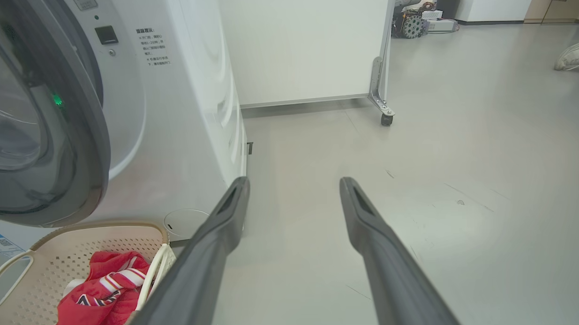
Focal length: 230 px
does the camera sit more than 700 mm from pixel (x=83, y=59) No
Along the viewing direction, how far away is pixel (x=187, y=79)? About 330 mm
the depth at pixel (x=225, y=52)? About 708 mm
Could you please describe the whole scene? A white front-loading laundry machine stands on the left, with a basket holding red and white fabric below it. A white panel on a wheeled metal stand is behind it, on a smooth pale grey floor. Two dark grey gripper fingers reach in from the bottom of the view, and a few items sit in the background.
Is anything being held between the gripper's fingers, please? No, nothing is held.
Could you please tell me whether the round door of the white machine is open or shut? It is open.
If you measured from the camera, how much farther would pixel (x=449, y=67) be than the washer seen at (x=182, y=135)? About 1140 mm
